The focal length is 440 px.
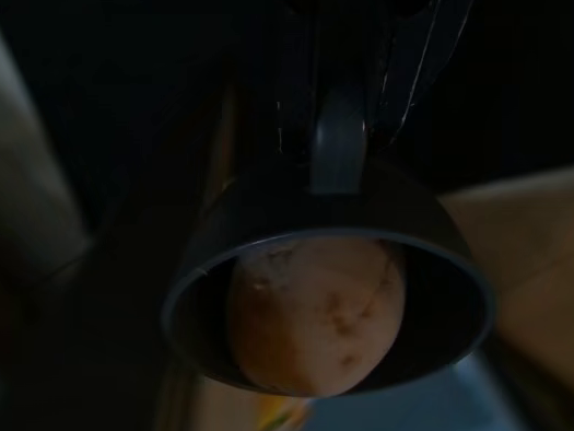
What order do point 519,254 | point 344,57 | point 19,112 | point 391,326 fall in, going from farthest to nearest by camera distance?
1. point 519,254
2. point 19,112
3. point 391,326
4. point 344,57

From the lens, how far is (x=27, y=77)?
0.66 metres

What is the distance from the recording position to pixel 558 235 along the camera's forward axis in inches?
35.61

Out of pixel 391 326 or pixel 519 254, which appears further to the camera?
pixel 519 254

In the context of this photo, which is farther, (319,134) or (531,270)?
(531,270)

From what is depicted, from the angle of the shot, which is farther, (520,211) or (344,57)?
(520,211)

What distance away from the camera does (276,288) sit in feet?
0.35

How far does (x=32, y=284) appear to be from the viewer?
0.88 metres

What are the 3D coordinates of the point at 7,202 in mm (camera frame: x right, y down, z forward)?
(-528, -24, 817)

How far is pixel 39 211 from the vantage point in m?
0.82

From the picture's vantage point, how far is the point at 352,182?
0.08 metres

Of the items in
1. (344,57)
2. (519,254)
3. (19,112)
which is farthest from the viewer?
(519,254)

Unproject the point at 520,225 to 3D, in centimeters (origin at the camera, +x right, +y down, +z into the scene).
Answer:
(48.3, 2.1, 88.6)

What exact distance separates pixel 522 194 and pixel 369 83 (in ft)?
2.98

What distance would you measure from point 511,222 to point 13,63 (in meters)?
0.93

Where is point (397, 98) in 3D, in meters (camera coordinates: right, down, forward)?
(0.019, -0.020, 0.073)

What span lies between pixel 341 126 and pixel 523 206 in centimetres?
92.3

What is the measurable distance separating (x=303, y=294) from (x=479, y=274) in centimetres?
4.0

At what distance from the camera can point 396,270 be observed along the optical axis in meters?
0.11

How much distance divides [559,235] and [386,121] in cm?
100.0

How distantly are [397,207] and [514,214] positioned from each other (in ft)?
2.97

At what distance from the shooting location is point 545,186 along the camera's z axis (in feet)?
2.80

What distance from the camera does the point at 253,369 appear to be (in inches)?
4.71
